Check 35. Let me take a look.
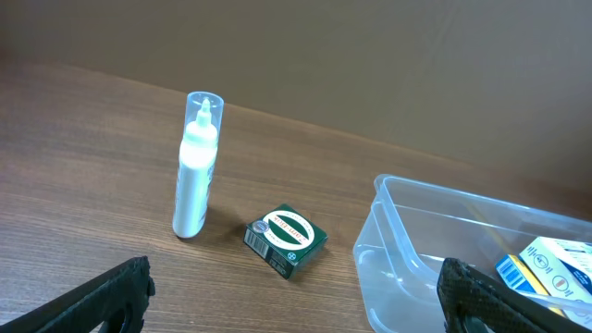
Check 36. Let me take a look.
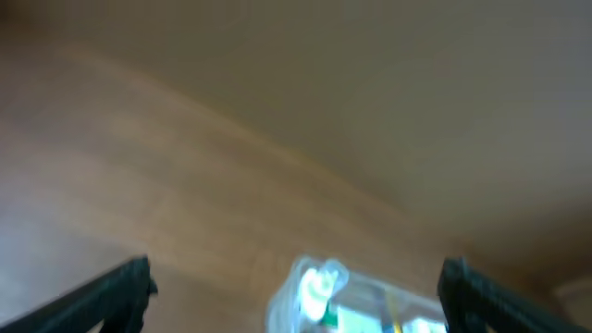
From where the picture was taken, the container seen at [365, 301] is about 421 mm away.
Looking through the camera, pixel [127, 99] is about 557 mm away.
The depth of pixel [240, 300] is 391 mm.
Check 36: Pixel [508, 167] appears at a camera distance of 674 mm.
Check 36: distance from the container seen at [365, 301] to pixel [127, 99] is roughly 537 mm
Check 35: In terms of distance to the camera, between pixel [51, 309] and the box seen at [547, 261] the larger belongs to the box seen at [547, 261].
